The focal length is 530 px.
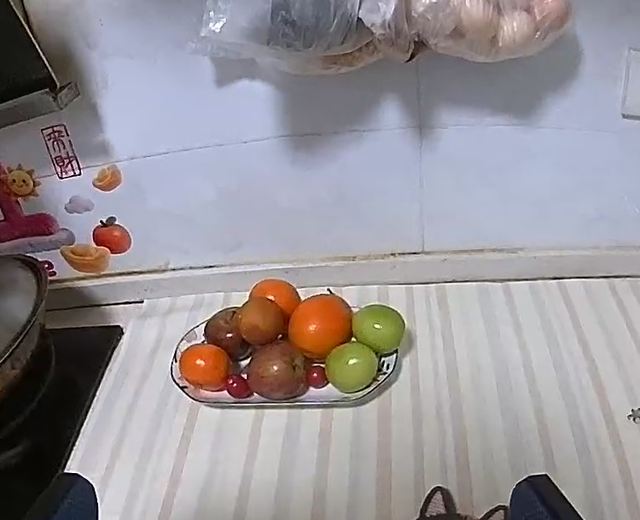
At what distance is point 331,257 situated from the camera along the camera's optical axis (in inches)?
29.69

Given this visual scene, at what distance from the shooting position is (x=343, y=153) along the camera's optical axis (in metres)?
0.659

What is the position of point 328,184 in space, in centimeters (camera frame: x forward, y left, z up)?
(68.7, -1.2, 9.8)

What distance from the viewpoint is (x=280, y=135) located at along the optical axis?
647 mm

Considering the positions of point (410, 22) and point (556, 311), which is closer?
point (410, 22)

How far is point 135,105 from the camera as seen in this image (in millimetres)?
624

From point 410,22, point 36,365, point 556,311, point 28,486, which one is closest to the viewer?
point 410,22

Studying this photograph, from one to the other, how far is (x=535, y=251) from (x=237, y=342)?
43.7cm

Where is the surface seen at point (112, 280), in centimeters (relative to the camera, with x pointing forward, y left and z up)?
(78.4, 32.5, -2.6)

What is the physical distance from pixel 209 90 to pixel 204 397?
1.212 ft

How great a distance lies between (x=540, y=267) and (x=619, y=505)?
0.374m

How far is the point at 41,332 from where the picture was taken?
0.591 m

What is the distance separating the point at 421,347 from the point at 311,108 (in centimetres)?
32.5

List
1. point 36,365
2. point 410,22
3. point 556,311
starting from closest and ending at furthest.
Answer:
1. point 410,22
2. point 36,365
3. point 556,311

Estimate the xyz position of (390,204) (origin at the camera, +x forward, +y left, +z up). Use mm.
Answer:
(698, -93, 75)

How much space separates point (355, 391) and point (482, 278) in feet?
0.939

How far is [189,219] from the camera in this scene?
726mm

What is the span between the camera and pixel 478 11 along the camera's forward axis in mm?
456

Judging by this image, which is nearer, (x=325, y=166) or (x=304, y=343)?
(x=304, y=343)

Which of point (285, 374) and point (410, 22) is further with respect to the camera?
point (285, 374)

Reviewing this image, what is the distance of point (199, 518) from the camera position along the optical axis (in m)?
0.484

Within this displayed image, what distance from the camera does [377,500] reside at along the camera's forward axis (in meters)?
0.484

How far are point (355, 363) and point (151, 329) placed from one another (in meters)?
0.333
